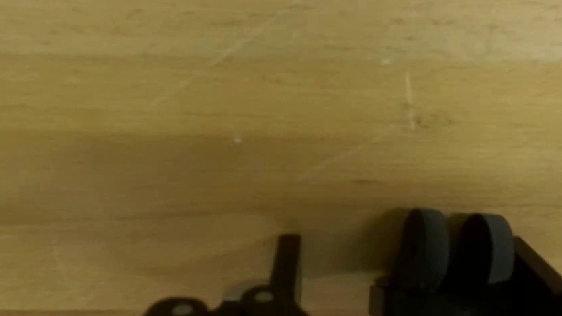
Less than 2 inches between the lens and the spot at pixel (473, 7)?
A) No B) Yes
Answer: A) No
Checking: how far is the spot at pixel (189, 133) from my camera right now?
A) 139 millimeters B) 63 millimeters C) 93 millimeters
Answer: A) 139 millimeters
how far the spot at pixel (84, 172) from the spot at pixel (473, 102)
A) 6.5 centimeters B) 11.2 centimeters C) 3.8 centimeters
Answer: B) 11.2 centimeters
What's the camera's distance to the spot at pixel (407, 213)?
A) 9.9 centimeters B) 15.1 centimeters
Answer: B) 15.1 centimeters
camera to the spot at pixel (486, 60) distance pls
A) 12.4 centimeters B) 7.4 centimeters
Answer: A) 12.4 centimeters
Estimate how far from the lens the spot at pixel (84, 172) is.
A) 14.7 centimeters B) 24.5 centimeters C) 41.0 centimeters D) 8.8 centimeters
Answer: A) 14.7 centimeters
